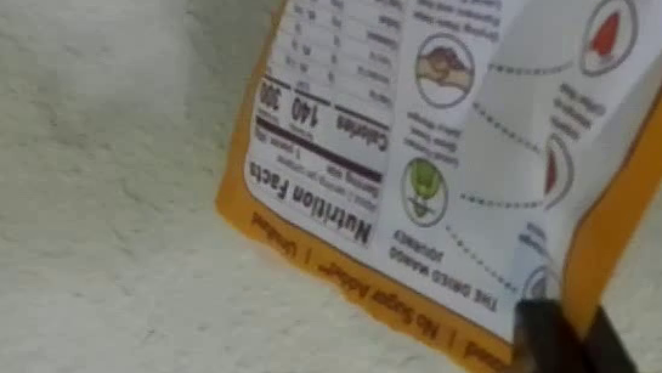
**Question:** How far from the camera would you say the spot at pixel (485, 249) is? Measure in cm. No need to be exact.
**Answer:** 17

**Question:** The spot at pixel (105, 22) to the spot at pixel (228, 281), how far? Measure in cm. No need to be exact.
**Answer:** 8

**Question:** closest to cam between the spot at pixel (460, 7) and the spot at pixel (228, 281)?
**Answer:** spot at pixel (460, 7)

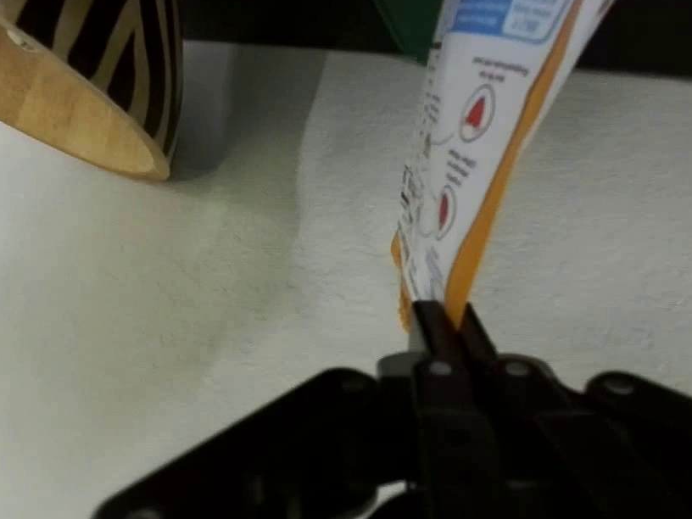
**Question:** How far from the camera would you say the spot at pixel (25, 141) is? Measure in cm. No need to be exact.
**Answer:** 68

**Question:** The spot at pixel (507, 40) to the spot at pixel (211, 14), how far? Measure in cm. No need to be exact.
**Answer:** 44

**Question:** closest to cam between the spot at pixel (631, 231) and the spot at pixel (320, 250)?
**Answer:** spot at pixel (631, 231)

